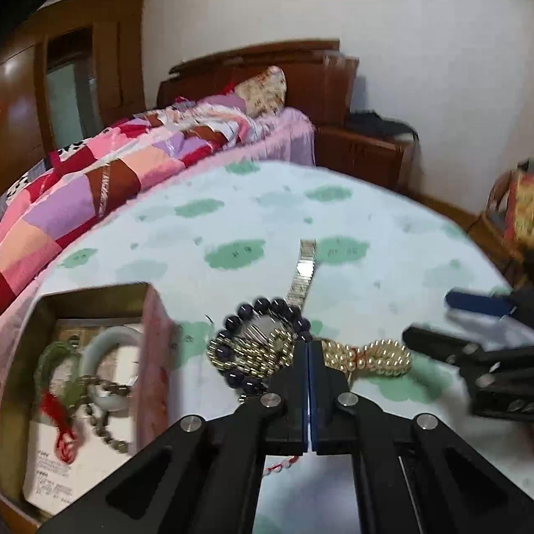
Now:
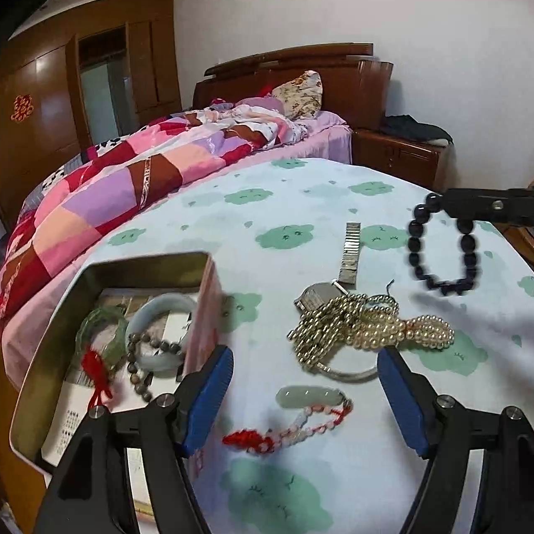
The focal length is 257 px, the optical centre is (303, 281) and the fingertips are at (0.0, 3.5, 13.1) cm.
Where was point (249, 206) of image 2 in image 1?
[199, 219]
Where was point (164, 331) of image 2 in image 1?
[115, 366]
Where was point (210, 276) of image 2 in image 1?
[154, 307]
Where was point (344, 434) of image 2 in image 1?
[300, 473]
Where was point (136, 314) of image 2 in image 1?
[87, 351]
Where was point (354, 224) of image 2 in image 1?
[309, 242]
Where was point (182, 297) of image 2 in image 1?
[129, 330]
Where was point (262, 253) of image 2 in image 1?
[211, 274]
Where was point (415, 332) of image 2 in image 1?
[367, 360]
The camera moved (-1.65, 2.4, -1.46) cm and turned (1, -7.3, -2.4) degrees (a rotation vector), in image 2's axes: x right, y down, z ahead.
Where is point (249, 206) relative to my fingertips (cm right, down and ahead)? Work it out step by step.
Match in image 1: (199, 219)
Lens distortion: too large to triangulate
Estimated depth ≈ 33.6 cm
Right of the camera ≈ -7.5 cm
Down from the camera ≈ -10.3 cm
From the fingertips = (right, down, depth) - fingertips = (-7.5, -10.3, 33.6) - (0.0, 3.5, 13.1) = (-7.5, -13.8, 20.5) cm
If I closed now, would that point be between the fingertips? no
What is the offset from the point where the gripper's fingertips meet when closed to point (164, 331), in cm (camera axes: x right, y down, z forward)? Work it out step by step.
Match in image 1: (115, 366)
Lens distortion: too large to triangulate
Estimated depth ≈ 19.3 cm
Right of the camera ≈ -11.9 cm
Down from the camera ≈ 4.2 cm
From the fingertips = (right, down, depth) - fingertips = (-11.9, 4.2, 19.3) - (0.0, 3.5, 13.1) = (-11.9, 0.7, 6.2) cm
If I closed now, would that point be between the fingertips? no
